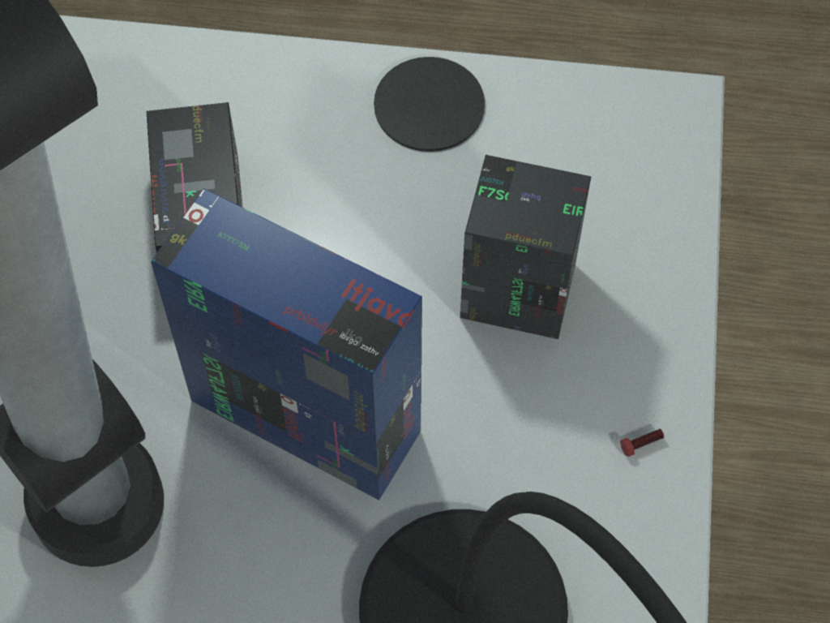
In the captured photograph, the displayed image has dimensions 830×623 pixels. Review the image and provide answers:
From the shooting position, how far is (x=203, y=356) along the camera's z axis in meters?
1.136

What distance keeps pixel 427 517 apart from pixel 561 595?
0.109m

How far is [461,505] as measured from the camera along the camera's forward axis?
1.195 meters

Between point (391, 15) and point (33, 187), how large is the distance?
169.4cm

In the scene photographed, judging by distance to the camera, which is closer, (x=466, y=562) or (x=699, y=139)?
(x=466, y=562)

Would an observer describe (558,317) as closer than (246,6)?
Yes

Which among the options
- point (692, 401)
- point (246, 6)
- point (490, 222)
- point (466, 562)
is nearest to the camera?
point (466, 562)

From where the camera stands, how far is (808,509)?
1.984m

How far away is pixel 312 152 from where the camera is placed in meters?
1.334

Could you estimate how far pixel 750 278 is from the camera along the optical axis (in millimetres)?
2128

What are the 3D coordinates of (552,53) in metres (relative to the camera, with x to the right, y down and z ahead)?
(0.191, -0.358, 2.291)

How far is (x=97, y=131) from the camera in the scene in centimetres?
134.3

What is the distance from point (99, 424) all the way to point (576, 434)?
36.9 centimetres

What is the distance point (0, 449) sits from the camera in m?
1.051

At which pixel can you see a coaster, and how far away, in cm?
(429,104), 135.0 cm

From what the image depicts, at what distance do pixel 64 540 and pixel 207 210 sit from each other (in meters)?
0.264

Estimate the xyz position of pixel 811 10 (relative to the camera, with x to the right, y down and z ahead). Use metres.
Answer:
(0.560, -0.425, 2.326)

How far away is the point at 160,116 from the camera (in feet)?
4.126
